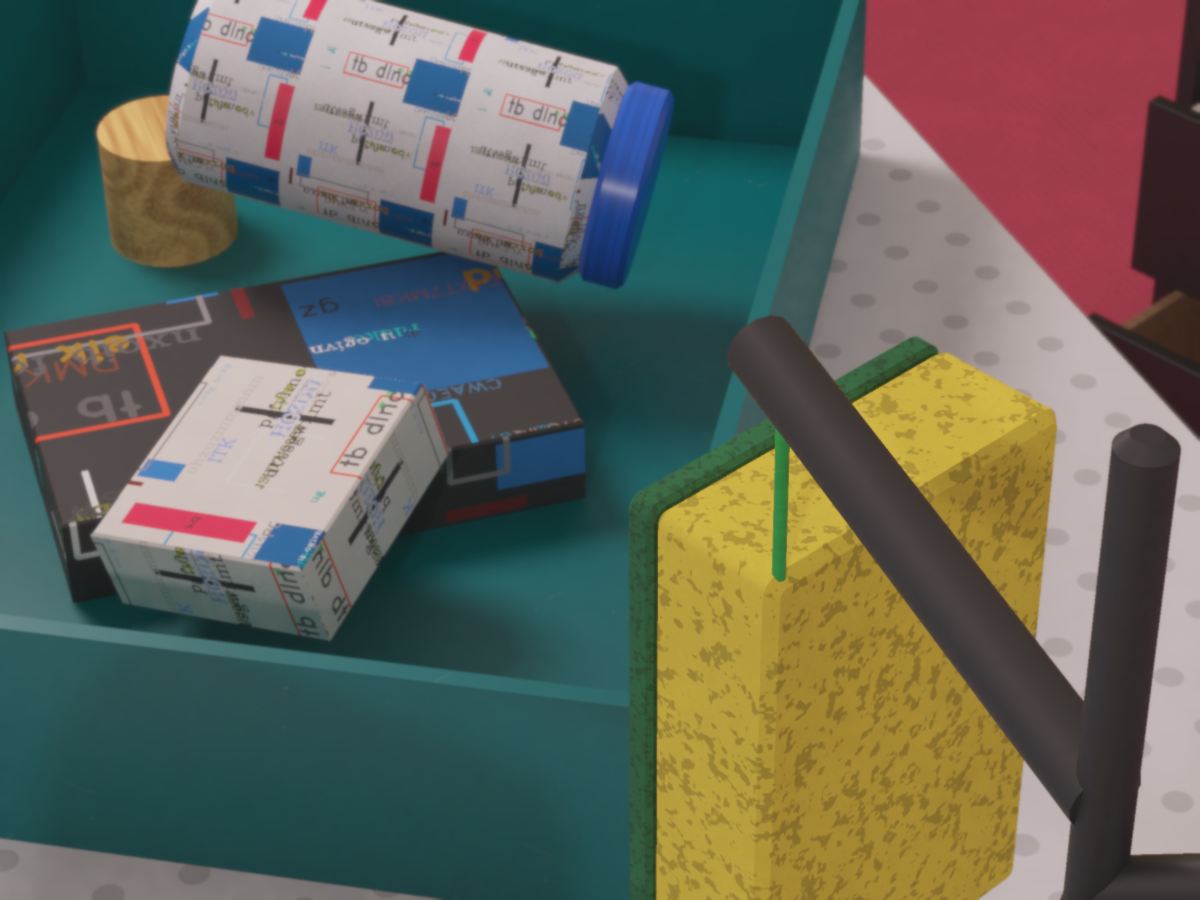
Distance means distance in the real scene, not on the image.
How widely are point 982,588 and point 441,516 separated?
496 mm

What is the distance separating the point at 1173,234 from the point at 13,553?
1.329 metres

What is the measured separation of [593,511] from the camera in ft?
3.005

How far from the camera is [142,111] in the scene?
1.033 metres

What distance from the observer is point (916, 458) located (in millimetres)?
506

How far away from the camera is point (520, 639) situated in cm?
86.7

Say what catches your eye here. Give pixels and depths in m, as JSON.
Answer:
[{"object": "box", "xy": [272, 496], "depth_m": 0.833}, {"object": "jar", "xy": [420, 132], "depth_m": 0.929}]

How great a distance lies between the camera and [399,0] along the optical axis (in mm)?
1088

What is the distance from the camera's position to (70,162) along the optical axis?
108.8cm

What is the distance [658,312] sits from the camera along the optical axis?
3.294ft

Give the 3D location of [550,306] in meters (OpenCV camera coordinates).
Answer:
(-0.017, -0.048, 1.008)

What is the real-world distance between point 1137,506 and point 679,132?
0.740m

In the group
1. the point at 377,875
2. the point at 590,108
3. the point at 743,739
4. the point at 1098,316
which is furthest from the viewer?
the point at 1098,316

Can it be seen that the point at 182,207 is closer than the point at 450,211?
No

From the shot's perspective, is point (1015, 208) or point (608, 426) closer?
point (608, 426)

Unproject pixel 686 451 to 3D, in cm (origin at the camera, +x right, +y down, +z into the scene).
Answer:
(2.7, 0.0, 94.0)

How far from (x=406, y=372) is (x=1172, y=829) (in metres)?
0.276

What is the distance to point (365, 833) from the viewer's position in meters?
0.778
